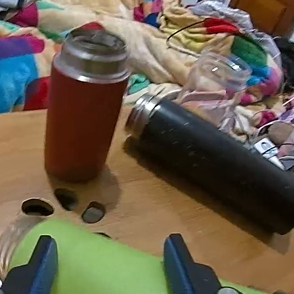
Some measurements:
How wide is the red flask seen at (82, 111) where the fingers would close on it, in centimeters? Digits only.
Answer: 5.8
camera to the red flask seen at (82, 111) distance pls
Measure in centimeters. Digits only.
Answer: 19.7
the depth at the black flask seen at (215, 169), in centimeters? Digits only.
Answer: 25.7
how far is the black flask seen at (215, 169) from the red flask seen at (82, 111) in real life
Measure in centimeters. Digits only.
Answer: 14.2
